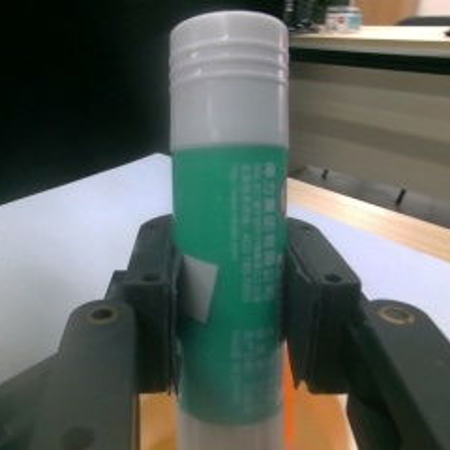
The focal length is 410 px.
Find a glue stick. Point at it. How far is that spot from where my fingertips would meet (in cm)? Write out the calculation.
Where the fingertips would meet: at (222, 248), depth ~ 11.2 cm
Glue stick: at (227, 59), depth ~ 8.3 cm
Forward = object depth - fingertip depth = 8.3 - 11.2 = -2.9 cm
Right of the fingertips ~ -0.1 cm
Down from the fingertips ~ -4.0 cm
Straight-line distance = sqrt(forward**2 + right**2 + down**2) = sqrt((-2.9)**2 + (-0.1)**2 + (-4.0)**2) = 4.9 cm
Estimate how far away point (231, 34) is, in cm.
8.3
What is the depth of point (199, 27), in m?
0.085
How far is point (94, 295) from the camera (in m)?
0.339
